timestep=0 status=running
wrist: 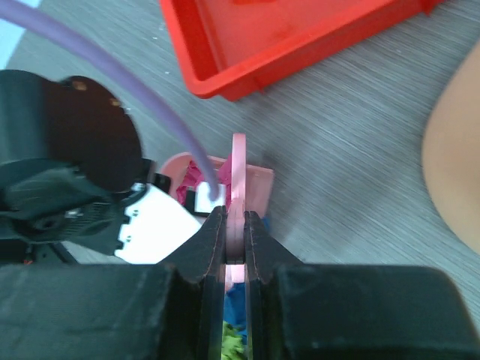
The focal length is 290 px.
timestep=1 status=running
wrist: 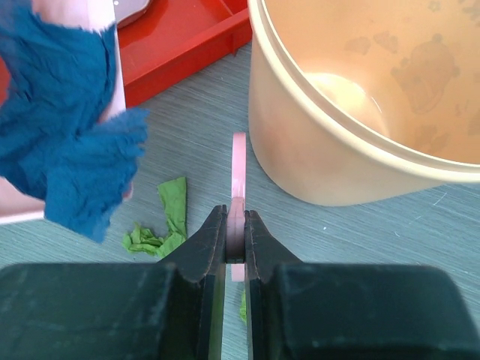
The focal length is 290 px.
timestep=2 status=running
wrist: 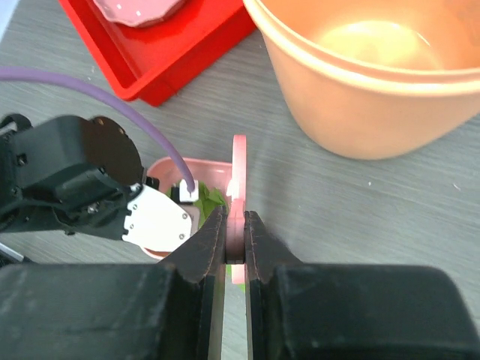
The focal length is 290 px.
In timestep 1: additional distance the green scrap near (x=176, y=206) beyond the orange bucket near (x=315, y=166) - 13.7 cm
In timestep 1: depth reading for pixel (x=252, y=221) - 12.0 cm
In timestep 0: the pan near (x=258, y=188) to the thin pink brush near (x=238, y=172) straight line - 11.5 cm
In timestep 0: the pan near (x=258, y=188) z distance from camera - 31.2 cm
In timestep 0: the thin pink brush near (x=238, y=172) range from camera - 19.9 cm
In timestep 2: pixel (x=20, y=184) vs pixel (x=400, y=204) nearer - pixel (x=20, y=184)
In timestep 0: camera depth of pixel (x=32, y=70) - 46.8 cm
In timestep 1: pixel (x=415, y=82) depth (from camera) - 35.3 cm
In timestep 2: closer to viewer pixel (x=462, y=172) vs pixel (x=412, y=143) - pixel (x=412, y=143)
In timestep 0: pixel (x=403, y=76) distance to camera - 29.1 cm
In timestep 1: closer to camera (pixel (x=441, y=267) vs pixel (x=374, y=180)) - pixel (x=374, y=180)
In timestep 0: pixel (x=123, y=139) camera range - 14.3 cm
